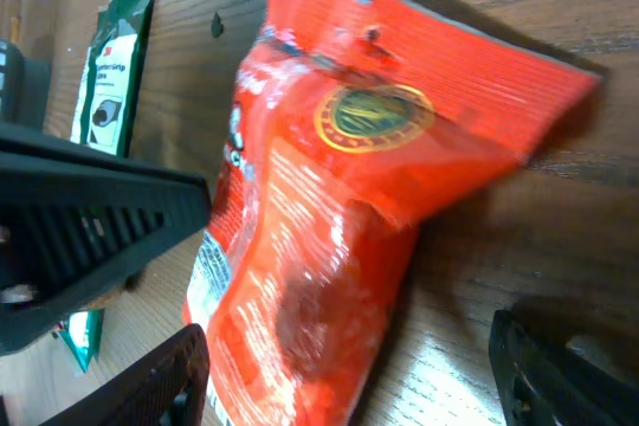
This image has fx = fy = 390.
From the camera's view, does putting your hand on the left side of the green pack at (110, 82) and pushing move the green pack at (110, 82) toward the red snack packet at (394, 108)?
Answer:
yes
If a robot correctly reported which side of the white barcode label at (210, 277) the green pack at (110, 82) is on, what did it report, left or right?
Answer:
left
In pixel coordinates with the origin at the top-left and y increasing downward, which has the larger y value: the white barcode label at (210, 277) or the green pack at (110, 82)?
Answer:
the white barcode label
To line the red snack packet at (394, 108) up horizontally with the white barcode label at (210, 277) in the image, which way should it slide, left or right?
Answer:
left
